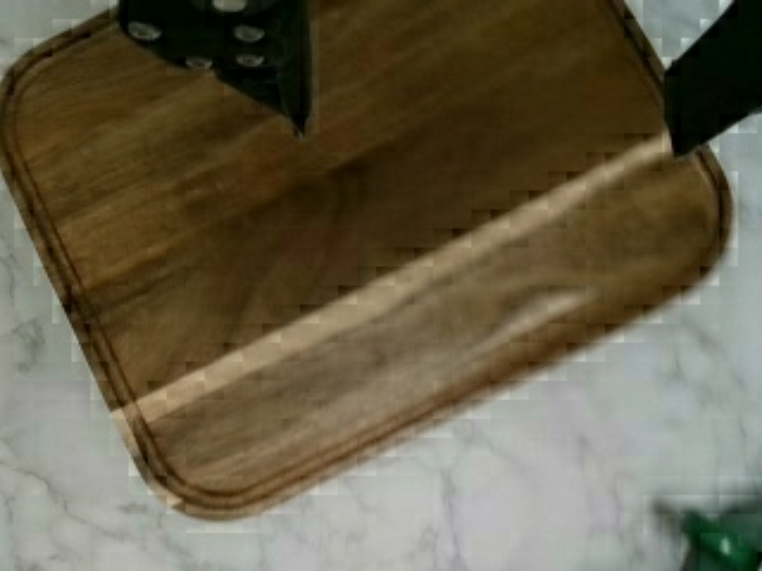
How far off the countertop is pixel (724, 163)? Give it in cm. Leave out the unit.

0.0

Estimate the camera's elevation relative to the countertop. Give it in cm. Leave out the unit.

45.7

